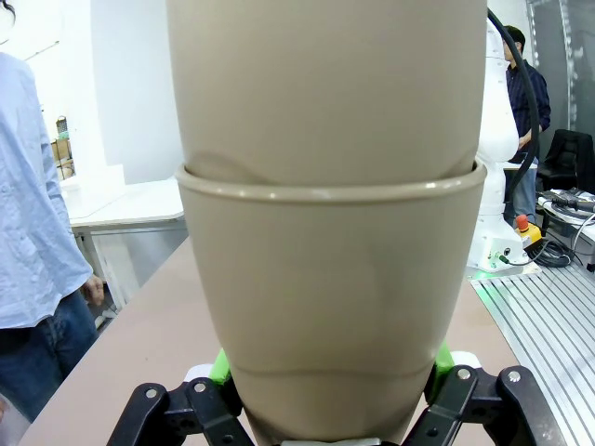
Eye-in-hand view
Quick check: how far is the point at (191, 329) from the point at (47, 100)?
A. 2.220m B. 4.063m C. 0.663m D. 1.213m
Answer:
B.
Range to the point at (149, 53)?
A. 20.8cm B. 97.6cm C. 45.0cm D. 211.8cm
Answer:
D.
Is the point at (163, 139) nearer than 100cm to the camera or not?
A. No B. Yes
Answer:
A.
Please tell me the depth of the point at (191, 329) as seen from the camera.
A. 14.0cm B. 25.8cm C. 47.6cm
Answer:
C.
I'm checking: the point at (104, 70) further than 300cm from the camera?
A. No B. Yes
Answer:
A.
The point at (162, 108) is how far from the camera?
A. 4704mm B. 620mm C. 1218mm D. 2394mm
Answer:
D.
